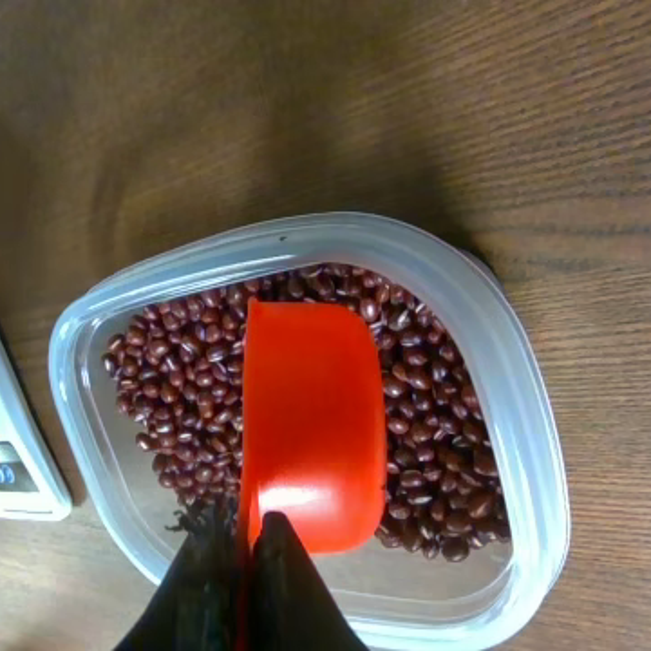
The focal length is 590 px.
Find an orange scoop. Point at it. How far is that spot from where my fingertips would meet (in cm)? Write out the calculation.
Where the fingertips would meet: pixel (252, 540), depth ≈ 9.5 cm
Orange scoop: pixel (313, 386), depth ≈ 10.8 cm
Forward = object depth - fingertip depth = 10.8 - 9.5 = 1.3 cm
Right of the fingertips ≈ 1.1 cm
Down from the fingertips ≈ -2.4 cm
Total distance = sqrt(forward^2 + right^2 + down^2) = sqrt(1.3^2 + 1.1^2 + (-2.4)^2) = 2.9 cm
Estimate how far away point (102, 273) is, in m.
0.295
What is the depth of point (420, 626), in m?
0.154
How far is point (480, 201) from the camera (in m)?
0.182
